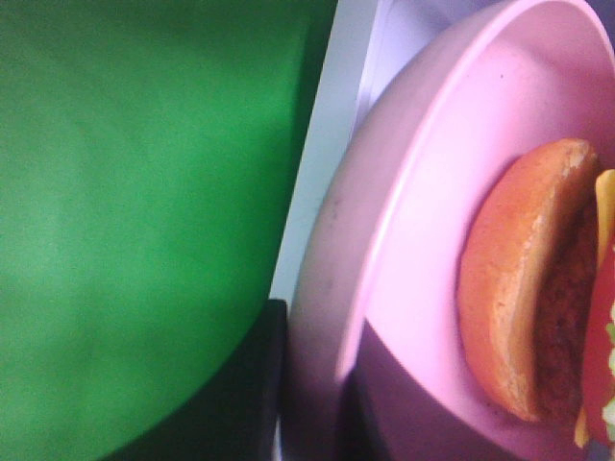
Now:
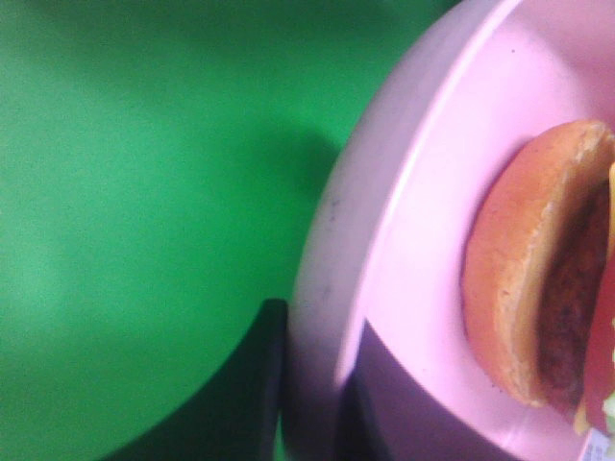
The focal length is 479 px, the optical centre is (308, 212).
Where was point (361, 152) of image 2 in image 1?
moved
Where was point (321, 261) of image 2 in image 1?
moved
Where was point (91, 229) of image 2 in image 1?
out of view
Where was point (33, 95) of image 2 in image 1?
out of view
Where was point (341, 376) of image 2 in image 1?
moved
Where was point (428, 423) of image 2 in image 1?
on the gripper
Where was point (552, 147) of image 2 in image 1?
moved
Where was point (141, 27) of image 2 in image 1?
out of view
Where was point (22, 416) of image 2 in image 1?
out of view
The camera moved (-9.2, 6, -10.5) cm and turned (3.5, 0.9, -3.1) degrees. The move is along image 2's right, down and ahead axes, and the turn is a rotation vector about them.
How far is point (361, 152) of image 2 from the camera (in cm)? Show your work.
In image 1: it moved, so can't triangulate
Depth ≈ 9.3 cm
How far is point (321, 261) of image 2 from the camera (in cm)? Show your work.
In image 1: it moved, so can't triangulate
Depth ≈ 9.0 cm
